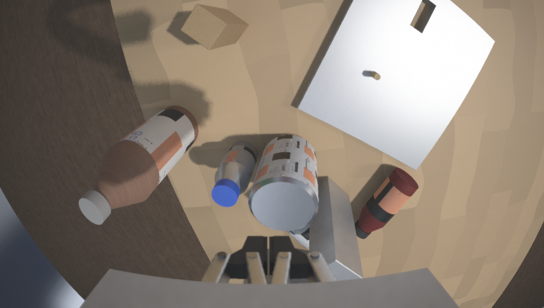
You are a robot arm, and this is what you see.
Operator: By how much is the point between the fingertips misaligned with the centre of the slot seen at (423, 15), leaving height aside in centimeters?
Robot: 21.1 centimeters.
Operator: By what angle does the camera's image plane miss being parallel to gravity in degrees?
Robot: 61 deg.
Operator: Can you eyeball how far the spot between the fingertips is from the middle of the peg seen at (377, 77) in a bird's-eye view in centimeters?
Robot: 11.6 centimeters.
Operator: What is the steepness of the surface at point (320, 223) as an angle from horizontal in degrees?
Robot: 90 deg.
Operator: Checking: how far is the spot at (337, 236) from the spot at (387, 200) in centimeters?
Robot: 11.0 centimeters.
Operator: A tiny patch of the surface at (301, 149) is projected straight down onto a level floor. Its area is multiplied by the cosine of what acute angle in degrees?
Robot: 90 deg.
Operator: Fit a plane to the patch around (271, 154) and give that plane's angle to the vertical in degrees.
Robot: 0 deg.
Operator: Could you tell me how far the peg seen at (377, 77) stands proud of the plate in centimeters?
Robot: 1.8 centimeters.
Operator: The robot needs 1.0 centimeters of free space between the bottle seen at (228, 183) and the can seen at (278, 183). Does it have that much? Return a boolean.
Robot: False
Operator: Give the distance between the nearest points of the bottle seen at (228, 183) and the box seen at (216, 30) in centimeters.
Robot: 13.2 centimeters.
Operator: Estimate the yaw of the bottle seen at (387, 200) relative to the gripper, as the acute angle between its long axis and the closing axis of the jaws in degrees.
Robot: 65 deg.
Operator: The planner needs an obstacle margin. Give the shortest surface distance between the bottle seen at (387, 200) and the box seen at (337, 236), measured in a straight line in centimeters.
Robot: 2.4 centimeters.
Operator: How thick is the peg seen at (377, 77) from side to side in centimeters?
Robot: 0.8 centimeters.
